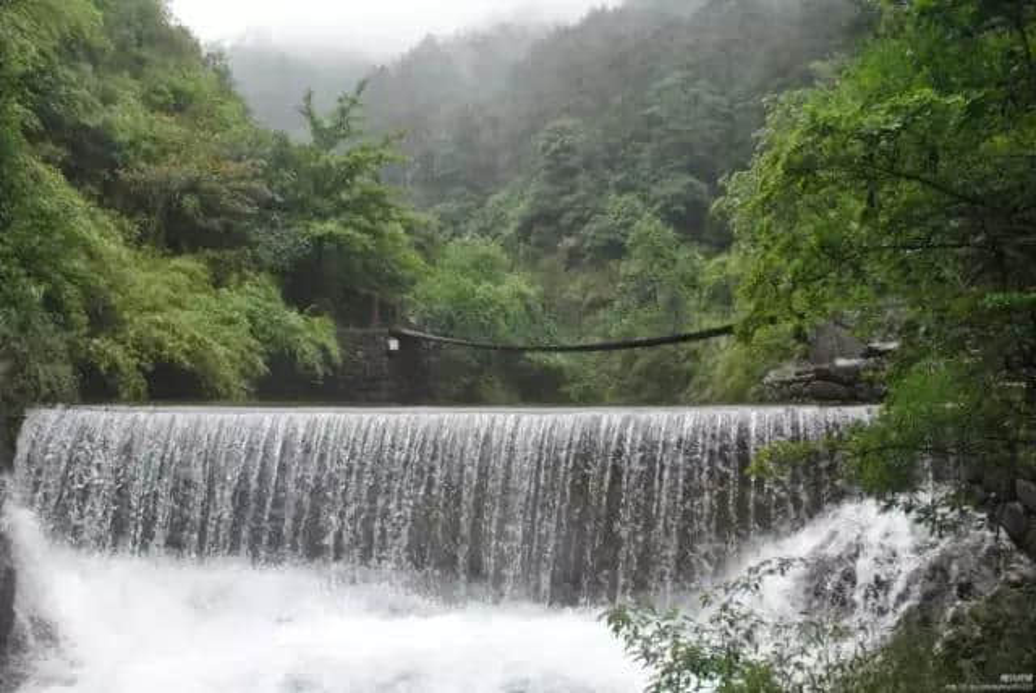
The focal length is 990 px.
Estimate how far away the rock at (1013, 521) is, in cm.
580.9
